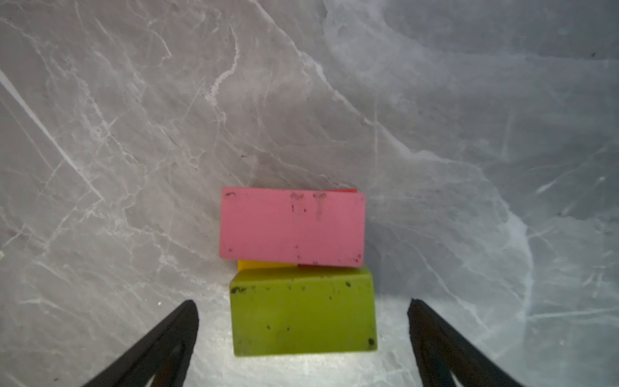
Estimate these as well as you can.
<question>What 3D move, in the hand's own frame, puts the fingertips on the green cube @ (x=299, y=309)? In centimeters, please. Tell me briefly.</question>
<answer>0.0 centimeters left, 0.6 centimeters up and 0.4 centimeters back, relative to the hand.</answer>
